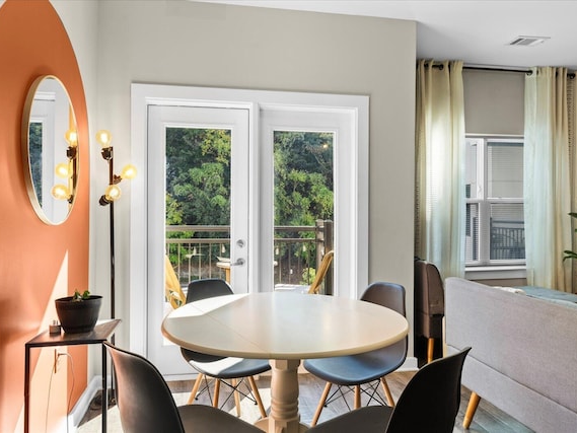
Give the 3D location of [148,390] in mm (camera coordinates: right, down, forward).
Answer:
(-393, 490, 1259)

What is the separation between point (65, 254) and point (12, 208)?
728 millimetres

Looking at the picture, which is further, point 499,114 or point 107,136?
point 499,114

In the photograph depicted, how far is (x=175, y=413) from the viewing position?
1.25 m

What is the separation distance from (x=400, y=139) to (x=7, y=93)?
8.84 ft

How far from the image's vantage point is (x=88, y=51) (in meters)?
2.90

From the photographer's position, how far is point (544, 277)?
4.66 metres

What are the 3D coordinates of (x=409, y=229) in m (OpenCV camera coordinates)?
(0.95, 0.10, 3.55)

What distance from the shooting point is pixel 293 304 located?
6.92 feet

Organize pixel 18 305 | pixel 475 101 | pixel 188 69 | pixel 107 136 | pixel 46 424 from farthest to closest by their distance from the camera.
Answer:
pixel 475 101 → pixel 188 69 → pixel 107 136 → pixel 46 424 → pixel 18 305

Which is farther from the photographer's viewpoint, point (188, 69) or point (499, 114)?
point (499, 114)

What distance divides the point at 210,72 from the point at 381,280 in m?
2.02

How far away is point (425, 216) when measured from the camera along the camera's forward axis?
4.36m

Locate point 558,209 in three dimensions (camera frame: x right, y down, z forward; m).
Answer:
(2.78, -0.07, 4.68)

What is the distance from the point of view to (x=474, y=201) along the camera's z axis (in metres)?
4.84

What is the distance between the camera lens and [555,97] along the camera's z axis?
4683 millimetres

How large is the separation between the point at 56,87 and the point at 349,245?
2.28 meters

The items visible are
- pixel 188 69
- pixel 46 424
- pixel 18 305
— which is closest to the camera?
pixel 18 305

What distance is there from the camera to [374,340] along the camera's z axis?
1.53 metres

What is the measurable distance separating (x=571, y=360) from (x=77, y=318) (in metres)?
2.03

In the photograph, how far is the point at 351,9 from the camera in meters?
3.37

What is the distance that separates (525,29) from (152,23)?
3032 mm
